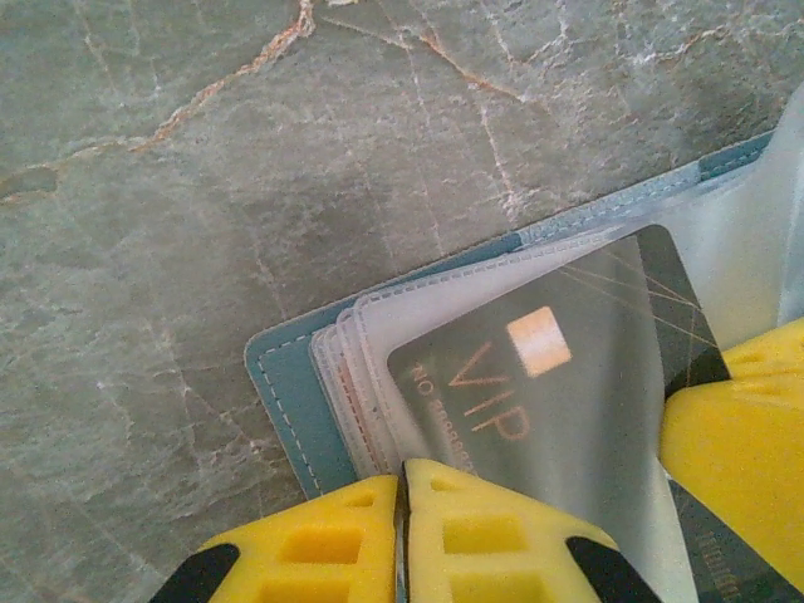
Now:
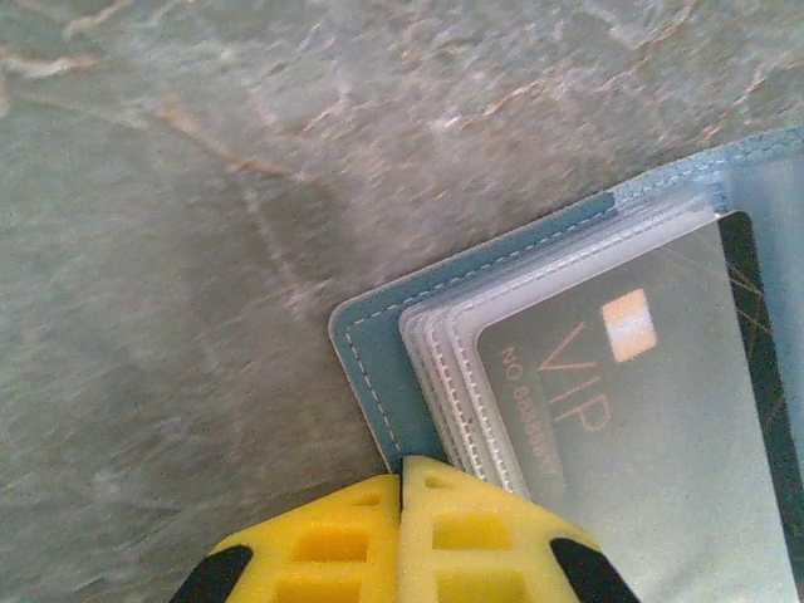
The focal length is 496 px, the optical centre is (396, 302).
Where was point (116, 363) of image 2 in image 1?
[366, 245]
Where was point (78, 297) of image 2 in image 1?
[345, 185]
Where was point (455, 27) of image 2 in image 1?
out of view
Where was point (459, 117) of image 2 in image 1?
[654, 54]
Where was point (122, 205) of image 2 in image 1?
[386, 111]
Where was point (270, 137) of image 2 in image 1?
[503, 63]
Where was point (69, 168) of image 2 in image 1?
[350, 79]
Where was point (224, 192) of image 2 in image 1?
[463, 107]
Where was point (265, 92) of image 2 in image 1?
[503, 25]
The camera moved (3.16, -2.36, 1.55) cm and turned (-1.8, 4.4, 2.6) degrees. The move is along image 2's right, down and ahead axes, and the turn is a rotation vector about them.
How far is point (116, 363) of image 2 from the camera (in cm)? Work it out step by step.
Same point in image 1: (366, 245)
Lens distortion: small
Without the rotation = (366, 245) rotated by (1.8, -4.4, -2.6) degrees = (324, 231)
Parallax in x = 324 − 116 = 208 px
Pixels from centre = 324 − 396 = -72 px
Depth = (focal length × move right − pixels from centre × move ahead) / parallax = (496 × 3.16 − (-72) × 1.55) / 208 = (1567.36 − (-111.6)) / 208 = 1678.96 / 208 = 8.1 cm
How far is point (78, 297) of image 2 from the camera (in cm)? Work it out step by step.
Same point in image 1: (345, 185)
Lens distortion: small
Without the rotation = (345, 185) rotated by (1.8, -4.4, -2.6) degrees = (300, 170)
Parallax in x = 300 − 78 = 222 px
Pixels from centre = 300 − 396 = -96 px
Depth = (focal length × move right − pixels from centre × move ahead) / parallax = (496 × 3.16 − (-96) × 1.55) / 222 = (1567.36 − (-148.8)) / 222 = 1716.16 / 222 = 7.7 cm
